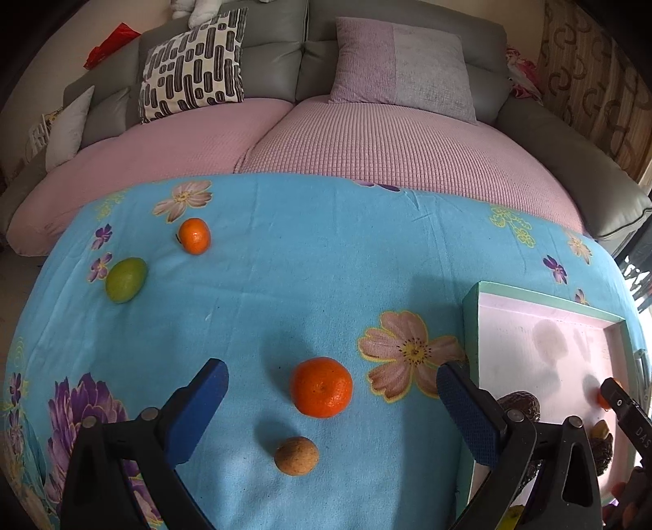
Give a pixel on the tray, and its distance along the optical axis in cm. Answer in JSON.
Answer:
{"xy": [472, 326], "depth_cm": 16.3}

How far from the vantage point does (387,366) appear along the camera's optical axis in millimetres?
172

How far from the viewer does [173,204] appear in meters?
0.264

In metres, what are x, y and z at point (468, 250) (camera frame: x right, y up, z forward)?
(0.147, 0.040, 0.235)

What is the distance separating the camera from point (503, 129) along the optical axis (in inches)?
22.36

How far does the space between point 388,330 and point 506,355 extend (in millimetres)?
109

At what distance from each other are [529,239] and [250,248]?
0.346m

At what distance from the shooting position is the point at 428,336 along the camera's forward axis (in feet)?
0.609

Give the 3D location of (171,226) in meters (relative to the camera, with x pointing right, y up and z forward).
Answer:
(-0.186, 0.072, 0.244)

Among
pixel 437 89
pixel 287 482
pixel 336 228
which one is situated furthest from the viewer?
pixel 437 89

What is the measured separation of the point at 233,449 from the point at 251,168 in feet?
1.262

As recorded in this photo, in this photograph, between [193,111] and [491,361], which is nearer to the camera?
[491,361]

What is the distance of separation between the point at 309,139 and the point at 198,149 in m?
0.220

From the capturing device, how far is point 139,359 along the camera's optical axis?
0.159 meters

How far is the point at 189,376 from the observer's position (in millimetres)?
158

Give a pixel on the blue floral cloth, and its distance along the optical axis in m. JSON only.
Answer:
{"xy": [326, 252], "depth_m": 0.226}

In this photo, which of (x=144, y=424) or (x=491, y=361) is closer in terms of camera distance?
(x=144, y=424)

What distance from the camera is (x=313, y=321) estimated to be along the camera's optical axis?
19.0 centimetres

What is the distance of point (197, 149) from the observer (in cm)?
38.0
